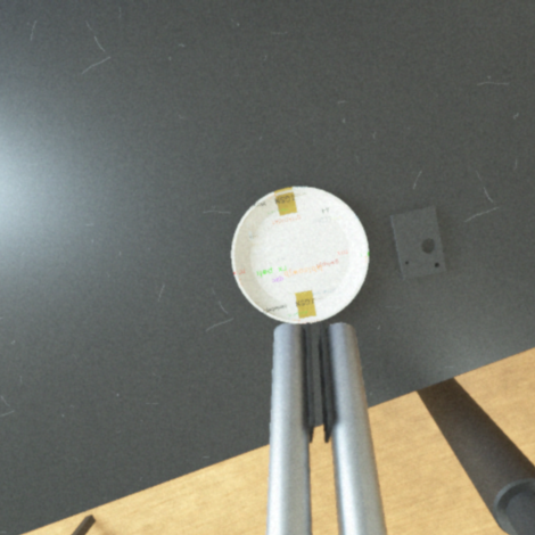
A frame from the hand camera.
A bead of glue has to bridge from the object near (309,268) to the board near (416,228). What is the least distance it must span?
Approx. 0.037 m.
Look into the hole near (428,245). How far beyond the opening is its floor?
Approx. 0.006 m.
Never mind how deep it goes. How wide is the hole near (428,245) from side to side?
Approx. 0.018 m.
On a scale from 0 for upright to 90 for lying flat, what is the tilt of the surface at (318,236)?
Approx. 90 degrees.
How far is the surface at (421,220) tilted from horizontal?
Approx. 0 degrees.
